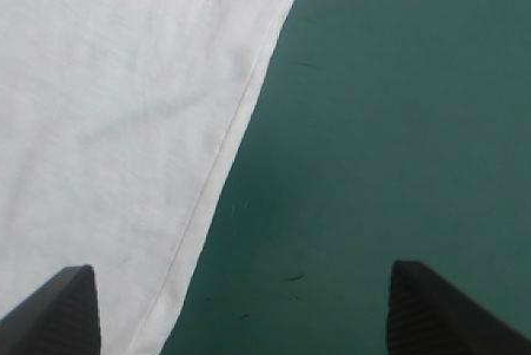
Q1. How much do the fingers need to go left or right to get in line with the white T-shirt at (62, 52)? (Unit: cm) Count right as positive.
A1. -8.2

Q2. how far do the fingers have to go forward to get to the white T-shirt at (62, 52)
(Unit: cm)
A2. 17.3

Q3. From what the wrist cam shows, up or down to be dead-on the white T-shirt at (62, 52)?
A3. up

